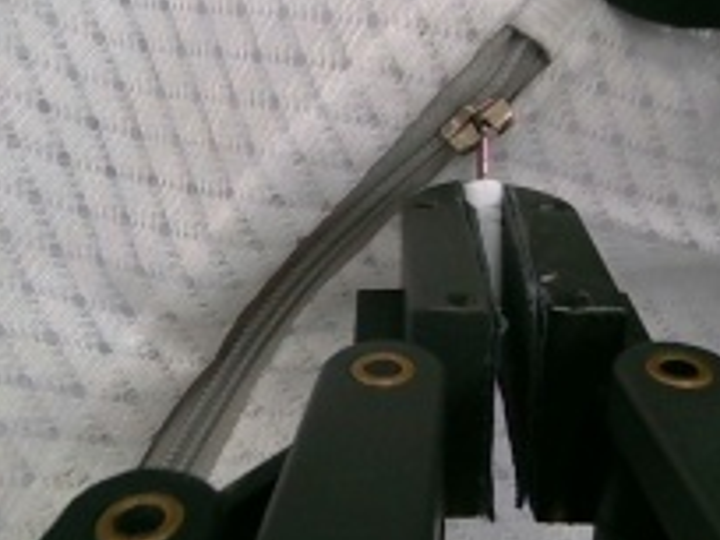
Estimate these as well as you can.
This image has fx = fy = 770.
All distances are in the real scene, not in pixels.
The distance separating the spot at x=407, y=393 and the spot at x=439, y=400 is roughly 3 millimetres.
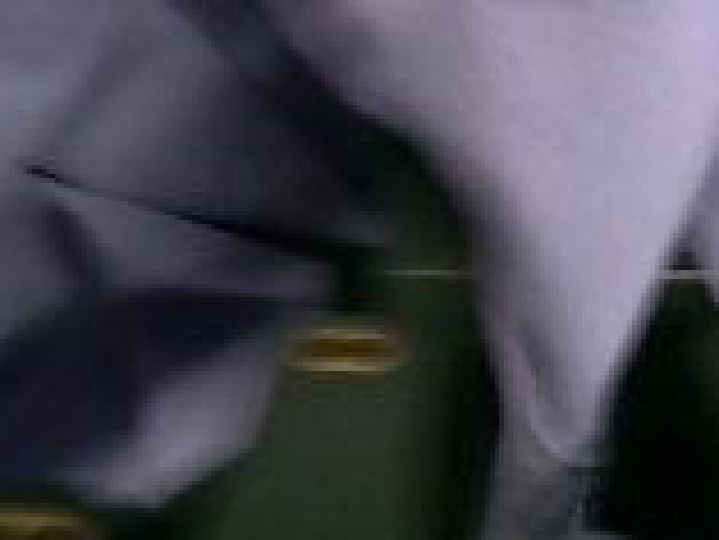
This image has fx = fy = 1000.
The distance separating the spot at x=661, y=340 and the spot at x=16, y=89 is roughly 67 millimetres.
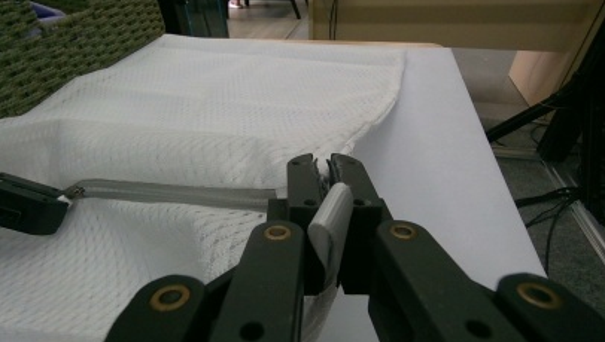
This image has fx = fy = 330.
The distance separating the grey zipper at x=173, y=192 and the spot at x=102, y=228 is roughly 49 millimetres.
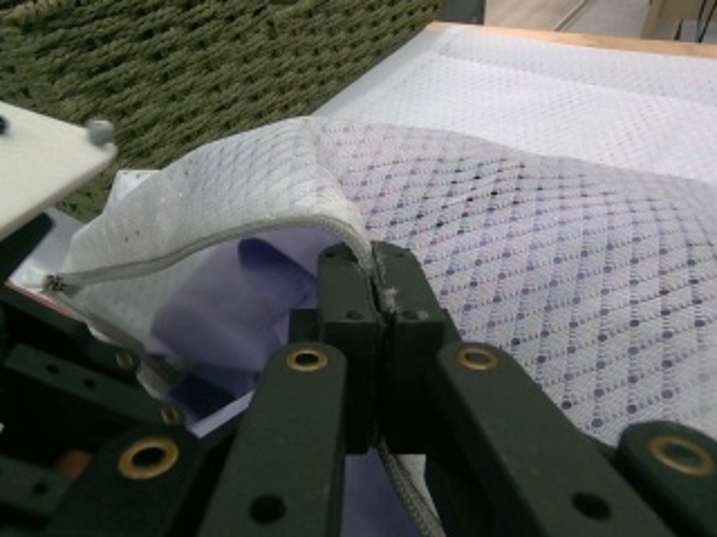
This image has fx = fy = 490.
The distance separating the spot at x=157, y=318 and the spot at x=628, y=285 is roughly 142 millimetres.
